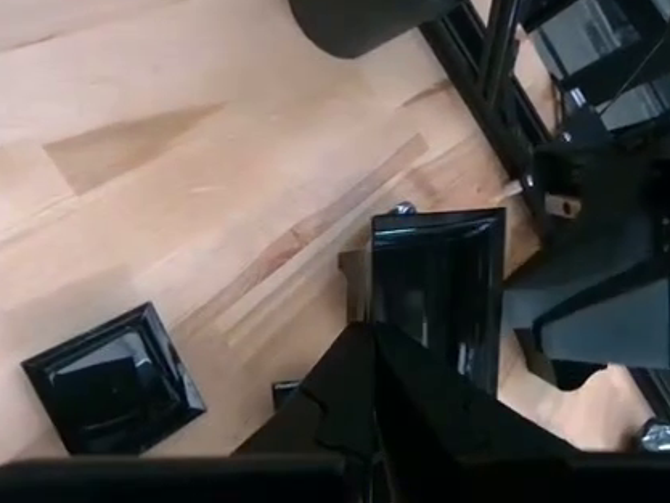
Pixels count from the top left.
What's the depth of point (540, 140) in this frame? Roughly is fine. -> 525 millimeters
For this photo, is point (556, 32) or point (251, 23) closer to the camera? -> point (251, 23)
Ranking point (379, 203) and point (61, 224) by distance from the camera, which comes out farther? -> point (379, 203)
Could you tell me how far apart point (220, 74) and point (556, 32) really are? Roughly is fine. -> 2616 millimeters
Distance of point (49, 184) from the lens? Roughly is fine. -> 259 millimeters
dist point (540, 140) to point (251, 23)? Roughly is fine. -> 313 millimeters
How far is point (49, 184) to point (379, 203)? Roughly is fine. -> 223 millimeters
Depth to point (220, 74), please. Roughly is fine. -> 340 millimeters
